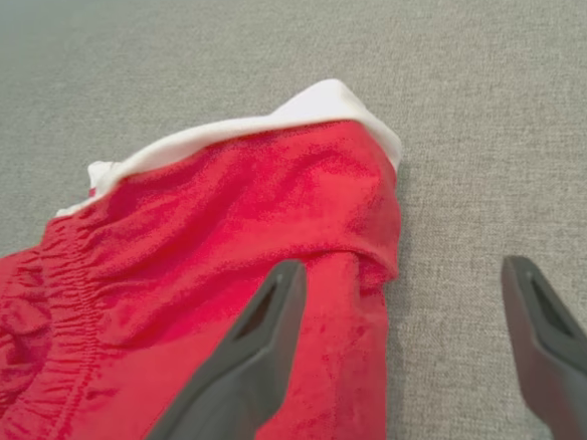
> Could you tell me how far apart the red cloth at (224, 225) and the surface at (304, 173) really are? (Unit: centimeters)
3.0cm or so.
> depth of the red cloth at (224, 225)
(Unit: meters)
Close to 0.165m.
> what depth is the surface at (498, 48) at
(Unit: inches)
The camera is 8.8in from the surface at (498, 48).
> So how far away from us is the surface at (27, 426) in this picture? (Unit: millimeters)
That's 160mm.
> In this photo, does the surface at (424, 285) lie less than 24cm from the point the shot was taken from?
yep
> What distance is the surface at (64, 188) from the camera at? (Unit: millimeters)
Roughly 281mm from the viewpoint.
